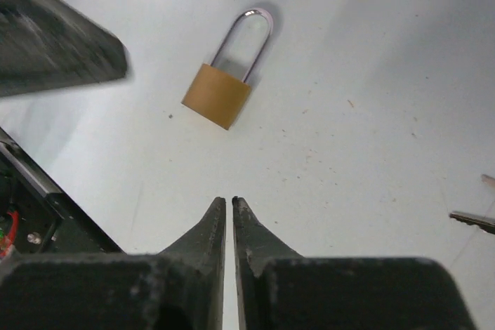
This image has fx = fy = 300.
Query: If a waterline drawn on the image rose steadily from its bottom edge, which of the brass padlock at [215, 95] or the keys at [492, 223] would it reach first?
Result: The keys.
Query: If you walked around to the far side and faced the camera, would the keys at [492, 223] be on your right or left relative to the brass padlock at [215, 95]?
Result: Left.
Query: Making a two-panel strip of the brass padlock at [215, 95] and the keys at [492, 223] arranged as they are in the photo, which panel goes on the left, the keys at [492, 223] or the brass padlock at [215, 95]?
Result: The brass padlock.
